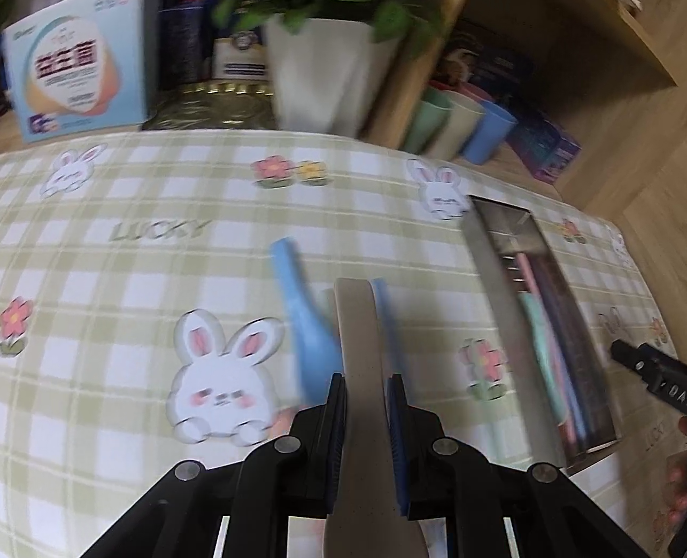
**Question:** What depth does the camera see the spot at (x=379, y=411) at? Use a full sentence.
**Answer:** In camera coordinates, the spot at (x=379, y=411) has a depth of 116 mm.

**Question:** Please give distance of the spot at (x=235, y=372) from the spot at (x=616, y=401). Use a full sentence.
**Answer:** The Euclidean distance from the spot at (x=235, y=372) to the spot at (x=616, y=401) measures 392 mm.

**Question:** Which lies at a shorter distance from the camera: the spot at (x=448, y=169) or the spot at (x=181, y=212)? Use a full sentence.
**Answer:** Of the spot at (x=448, y=169) and the spot at (x=181, y=212), the camera is closer to the spot at (x=181, y=212).

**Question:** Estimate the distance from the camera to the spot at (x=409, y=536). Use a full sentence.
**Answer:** The distance from the camera to the spot at (x=409, y=536) is 86 mm.

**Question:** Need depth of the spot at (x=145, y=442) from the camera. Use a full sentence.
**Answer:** The distance from the camera to the spot at (x=145, y=442) comes out to 161 mm.

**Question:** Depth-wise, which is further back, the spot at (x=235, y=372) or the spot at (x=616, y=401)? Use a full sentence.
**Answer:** In terms of distance to the camera, between the spot at (x=235, y=372) and the spot at (x=616, y=401) the larger belongs to the spot at (x=616, y=401).

